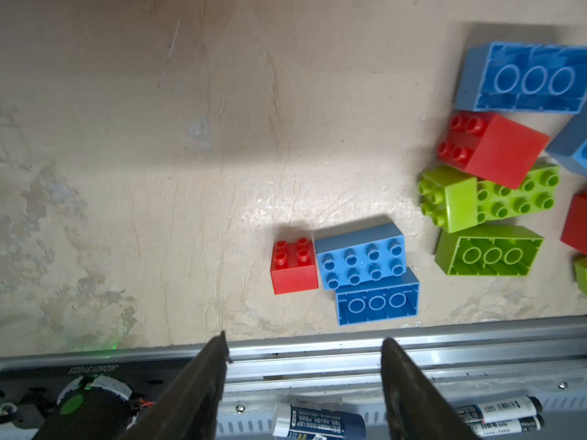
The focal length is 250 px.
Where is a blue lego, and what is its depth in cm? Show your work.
Location: (363, 255)
Opposite edges: (356, 231), (367, 281)
Size in the image = √((367 - 356)² + (281 - 231)²) = 51 px
Real size ≈ 3.6 cm
Distance from the camera = focal length × real size / size in the image = 250 × 3.6 / 51 = 17.6 cm
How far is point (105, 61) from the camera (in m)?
0.144
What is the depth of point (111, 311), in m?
0.212
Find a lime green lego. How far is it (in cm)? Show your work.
Location: (495, 251)
Opposite edges: (488, 275), (489, 225)
Size in the image = √((489 - 488)² + (275 - 225)²) = 50 px
Real size ≈ 3.7 cm
Distance from the camera = focal length × real size / size in the image = 250 × 3.7 / 50 = 18.5 cm
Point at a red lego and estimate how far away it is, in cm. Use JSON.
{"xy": [492, 147], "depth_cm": 13.9}
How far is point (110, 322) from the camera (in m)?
0.217
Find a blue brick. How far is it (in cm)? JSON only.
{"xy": [517, 77], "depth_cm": 13.5}
